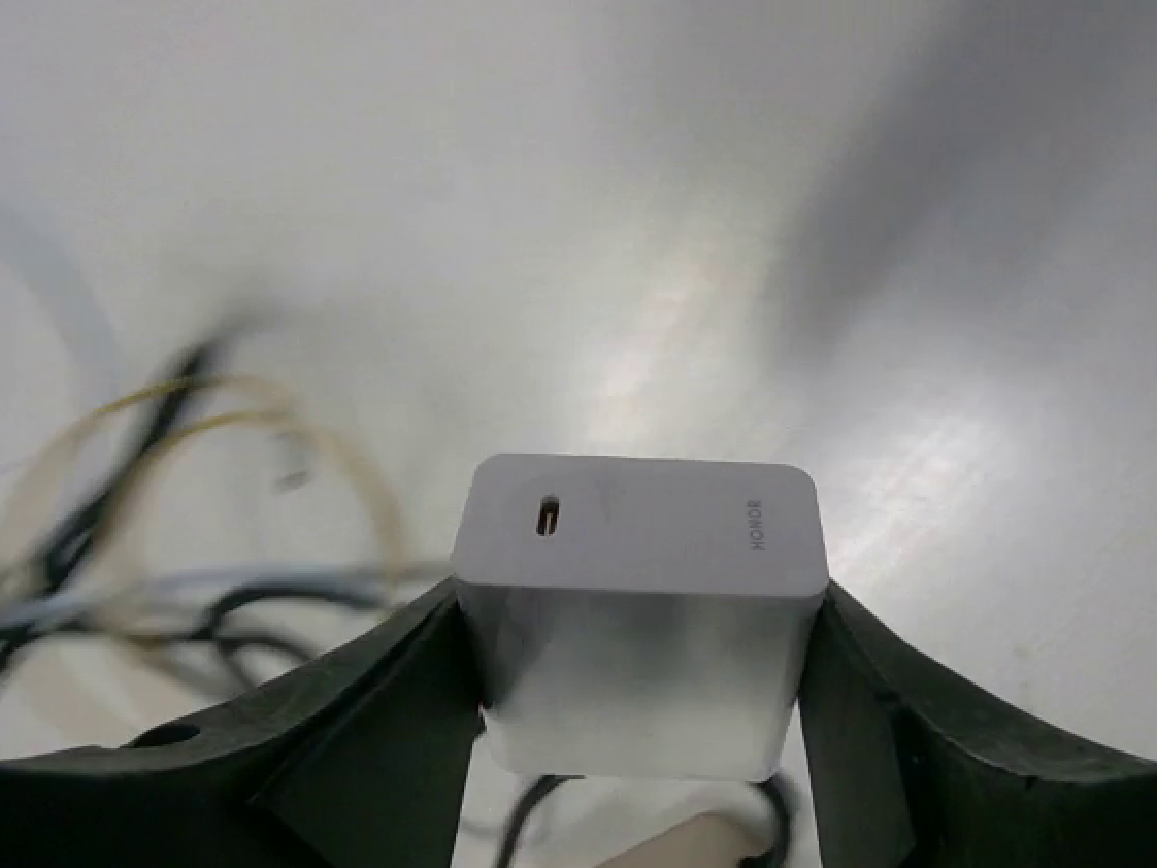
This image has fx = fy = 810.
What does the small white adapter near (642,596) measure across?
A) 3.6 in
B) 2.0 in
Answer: B
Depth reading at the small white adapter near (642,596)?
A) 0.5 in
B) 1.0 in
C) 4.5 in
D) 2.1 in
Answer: C
